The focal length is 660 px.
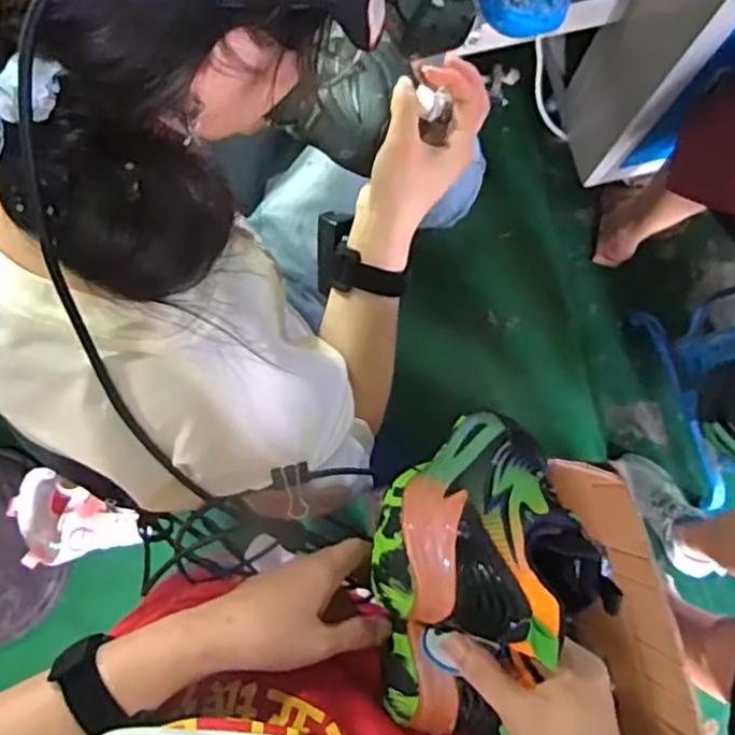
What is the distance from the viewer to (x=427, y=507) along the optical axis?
42.1cm

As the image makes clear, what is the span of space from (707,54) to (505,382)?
2.144ft

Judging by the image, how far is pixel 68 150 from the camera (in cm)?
27.5

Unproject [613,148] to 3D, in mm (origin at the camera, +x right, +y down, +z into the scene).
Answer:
(438, -394, 1235)

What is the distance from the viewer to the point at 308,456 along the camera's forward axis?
0.448 m

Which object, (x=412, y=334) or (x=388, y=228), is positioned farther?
(x=412, y=334)

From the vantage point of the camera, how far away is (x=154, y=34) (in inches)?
10.12

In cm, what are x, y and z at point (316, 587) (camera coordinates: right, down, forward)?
(-3.3, 13.7, 41.5)

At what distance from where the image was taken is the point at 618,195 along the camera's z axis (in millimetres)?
1361

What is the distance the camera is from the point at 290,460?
443 mm

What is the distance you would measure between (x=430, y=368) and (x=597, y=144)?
1.728 feet

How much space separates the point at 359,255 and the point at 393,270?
29 mm

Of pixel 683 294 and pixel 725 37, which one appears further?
pixel 683 294

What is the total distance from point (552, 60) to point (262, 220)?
35.38 inches

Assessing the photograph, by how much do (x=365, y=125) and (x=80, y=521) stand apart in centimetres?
98.6

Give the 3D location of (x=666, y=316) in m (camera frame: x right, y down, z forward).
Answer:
(0.579, -0.100, 1.352)

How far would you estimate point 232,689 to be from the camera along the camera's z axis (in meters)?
0.417

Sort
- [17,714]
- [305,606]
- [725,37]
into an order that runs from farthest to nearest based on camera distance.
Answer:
[725,37], [305,606], [17,714]

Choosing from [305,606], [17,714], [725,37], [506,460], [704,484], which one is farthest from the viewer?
[704,484]

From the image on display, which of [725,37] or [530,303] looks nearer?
[725,37]

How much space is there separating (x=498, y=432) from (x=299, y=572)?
0.201 metres

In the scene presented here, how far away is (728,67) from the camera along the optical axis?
3.250 ft

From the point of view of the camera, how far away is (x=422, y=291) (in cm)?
140.9
